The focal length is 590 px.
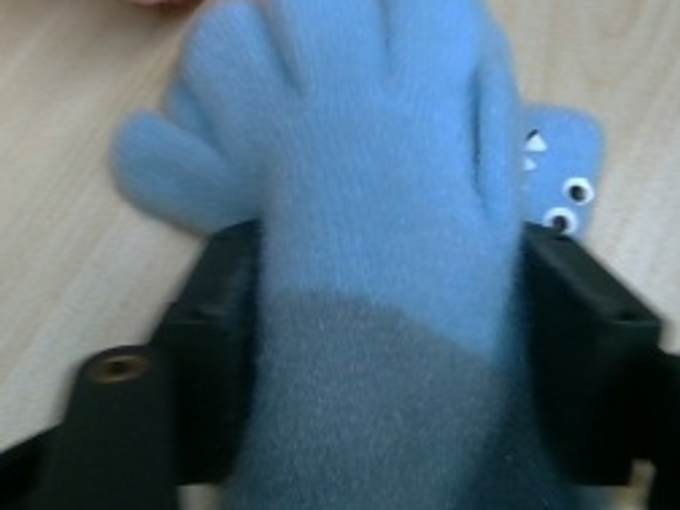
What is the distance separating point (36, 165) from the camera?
4.64 inches

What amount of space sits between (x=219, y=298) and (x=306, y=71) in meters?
0.041

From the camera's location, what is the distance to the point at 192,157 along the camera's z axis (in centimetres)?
9.6

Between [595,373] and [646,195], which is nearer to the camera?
[595,373]

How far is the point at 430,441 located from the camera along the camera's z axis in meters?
0.077

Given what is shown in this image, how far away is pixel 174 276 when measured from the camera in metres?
0.113

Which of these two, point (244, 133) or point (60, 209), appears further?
point (60, 209)

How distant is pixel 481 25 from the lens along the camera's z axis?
0.105 metres

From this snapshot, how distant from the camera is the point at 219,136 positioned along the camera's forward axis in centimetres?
9.6

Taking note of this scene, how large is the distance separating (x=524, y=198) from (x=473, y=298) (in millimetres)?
24

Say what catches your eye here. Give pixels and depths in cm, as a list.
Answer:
- blue glove (371, 165): 8.8 cm

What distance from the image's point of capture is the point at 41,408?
0.347 ft

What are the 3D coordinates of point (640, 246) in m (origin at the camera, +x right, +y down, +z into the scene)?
(0.062, -0.002, 0.120)

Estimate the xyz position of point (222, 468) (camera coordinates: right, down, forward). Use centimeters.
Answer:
(-1.5, 2.7, 7.6)

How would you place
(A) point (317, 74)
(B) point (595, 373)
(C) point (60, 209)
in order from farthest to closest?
1. (C) point (60, 209)
2. (A) point (317, 74)
3. (B) point (595, 373)

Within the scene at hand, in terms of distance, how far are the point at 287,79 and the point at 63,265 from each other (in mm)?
57

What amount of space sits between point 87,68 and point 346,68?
2.55 inches

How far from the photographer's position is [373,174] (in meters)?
0.088
